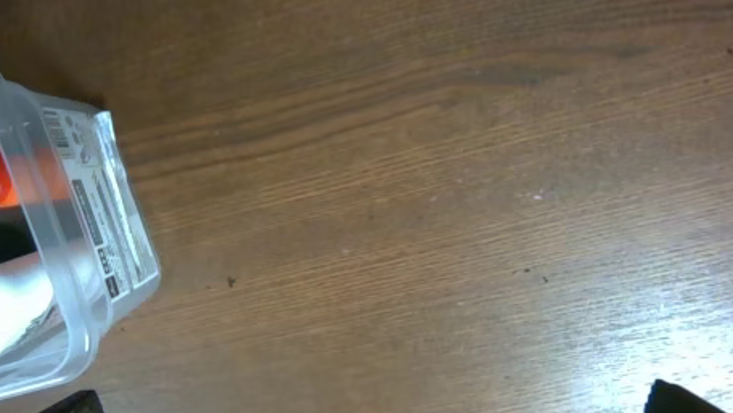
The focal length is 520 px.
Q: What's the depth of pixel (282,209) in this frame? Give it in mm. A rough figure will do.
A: 289
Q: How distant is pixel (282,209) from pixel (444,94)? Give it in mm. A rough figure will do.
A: 107
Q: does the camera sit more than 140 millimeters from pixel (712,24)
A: Yes
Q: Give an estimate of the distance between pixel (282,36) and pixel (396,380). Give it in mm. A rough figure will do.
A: 201
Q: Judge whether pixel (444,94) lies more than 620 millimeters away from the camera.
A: No
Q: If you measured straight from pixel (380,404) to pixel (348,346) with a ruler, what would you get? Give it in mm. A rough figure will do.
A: 40
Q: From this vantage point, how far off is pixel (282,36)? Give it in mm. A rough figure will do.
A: 278
